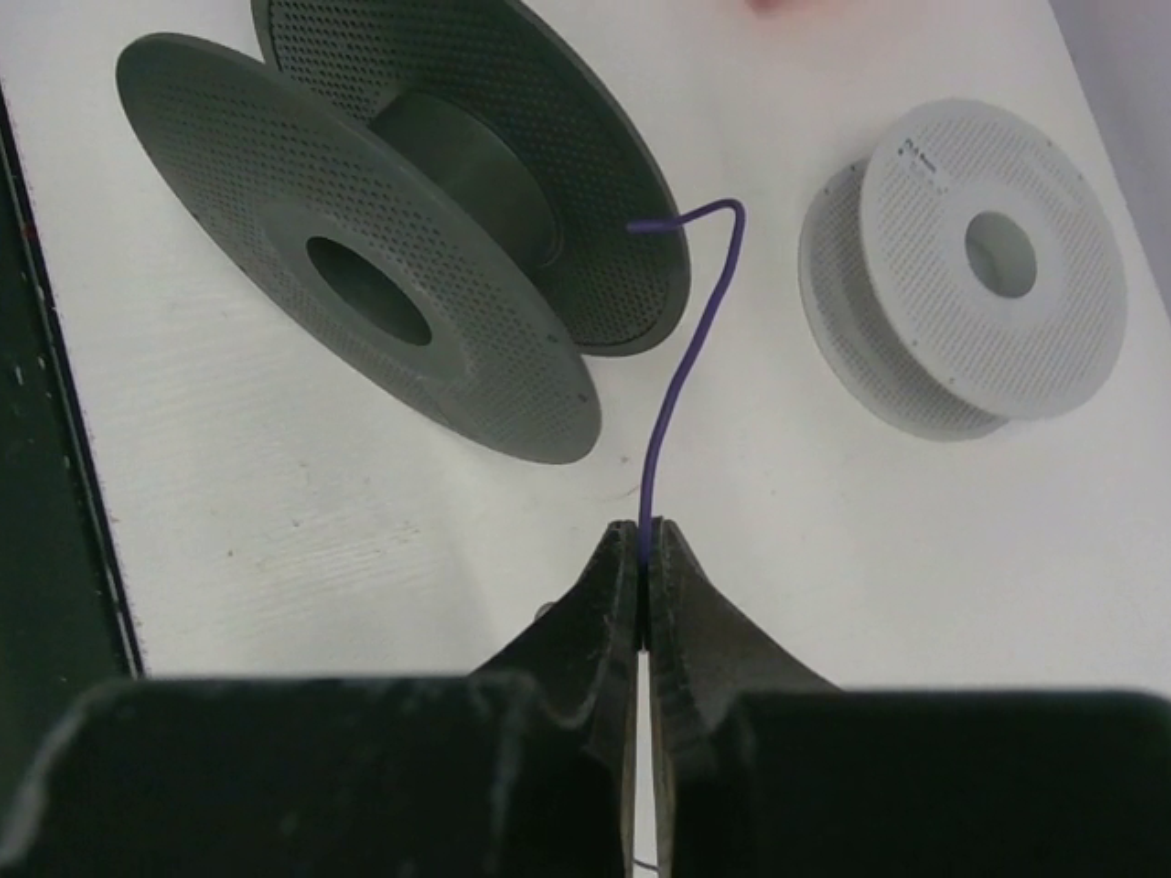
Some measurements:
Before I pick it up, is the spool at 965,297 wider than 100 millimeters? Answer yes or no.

yes

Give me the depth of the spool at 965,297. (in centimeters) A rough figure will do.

roughly 44 centimeters

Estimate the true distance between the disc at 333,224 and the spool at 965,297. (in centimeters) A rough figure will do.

roughly 34 centimeters

